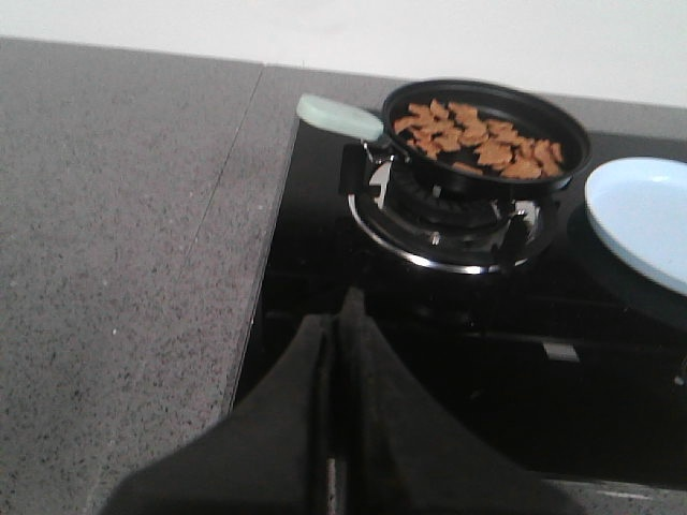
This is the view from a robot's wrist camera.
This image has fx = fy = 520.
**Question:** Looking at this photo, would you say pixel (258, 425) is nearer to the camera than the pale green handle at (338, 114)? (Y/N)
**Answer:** Y

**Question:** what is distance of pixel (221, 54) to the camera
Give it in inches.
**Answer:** around 26.9 inches

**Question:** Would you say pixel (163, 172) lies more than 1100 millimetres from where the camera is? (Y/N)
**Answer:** N

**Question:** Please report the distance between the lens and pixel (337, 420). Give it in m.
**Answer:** around 0.102 metres

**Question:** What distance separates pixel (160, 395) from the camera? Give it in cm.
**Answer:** around 31.8 centimetres

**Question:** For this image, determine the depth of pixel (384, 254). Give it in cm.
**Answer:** around 42.2 centimetres

